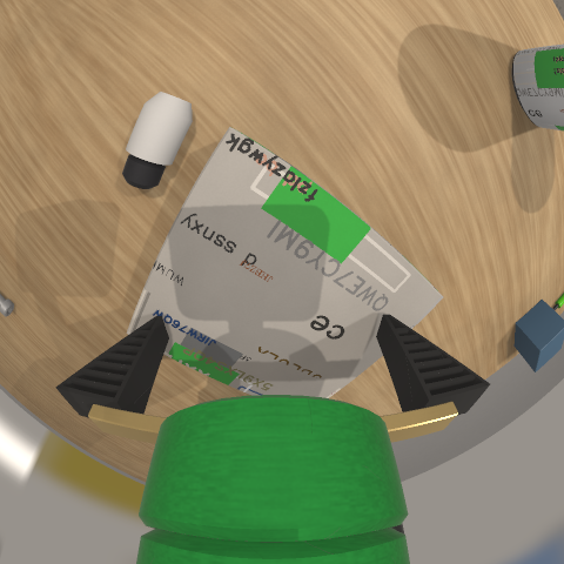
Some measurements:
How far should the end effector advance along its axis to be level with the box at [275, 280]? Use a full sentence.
The forward offset of the box at [275, 280] from the gripper's fingertips along the gripper's pointing direction is 0.2 in.
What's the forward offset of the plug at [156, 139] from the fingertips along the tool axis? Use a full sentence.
The forward offset of the plug at [156, 139] from the gripper's fingertips along the gripper's pointing direction is 0.6 in.
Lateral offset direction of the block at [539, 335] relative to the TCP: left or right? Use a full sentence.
In the photo, the block at [539, 335] is found to the right of the gripper.
